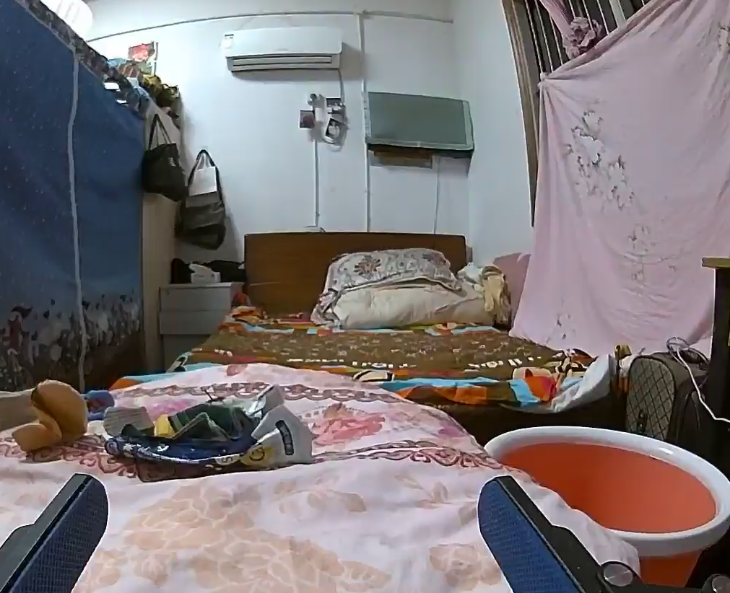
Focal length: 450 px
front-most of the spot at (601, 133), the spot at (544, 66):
The spot at (601, 133).
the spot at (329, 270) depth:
8.5 feet.
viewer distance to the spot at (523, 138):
7.0 feet.
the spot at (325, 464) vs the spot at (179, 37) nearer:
The spot at (325, 464).
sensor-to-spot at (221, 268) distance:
8.5 feet.
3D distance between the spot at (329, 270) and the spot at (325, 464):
7.7 feet.
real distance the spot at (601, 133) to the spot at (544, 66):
2.1 feet.
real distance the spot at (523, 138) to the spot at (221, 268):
6.2 feet.
